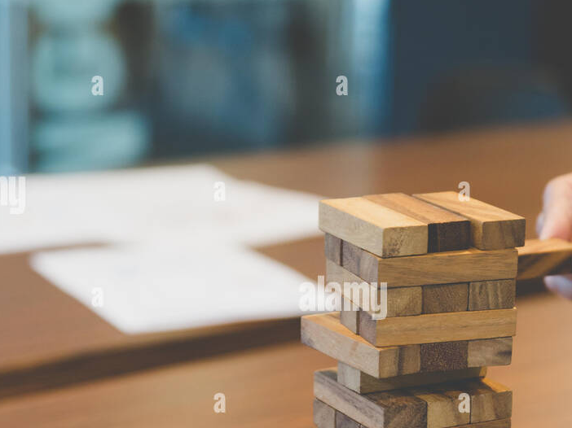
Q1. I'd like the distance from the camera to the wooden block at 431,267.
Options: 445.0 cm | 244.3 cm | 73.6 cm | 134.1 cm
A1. 73.6 cm

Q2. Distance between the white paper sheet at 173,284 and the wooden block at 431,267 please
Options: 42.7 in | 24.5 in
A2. 24.5 in

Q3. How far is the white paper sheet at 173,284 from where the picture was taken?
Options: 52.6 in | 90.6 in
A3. 52.6 in

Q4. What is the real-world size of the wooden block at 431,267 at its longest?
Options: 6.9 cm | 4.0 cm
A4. 6.9 cm

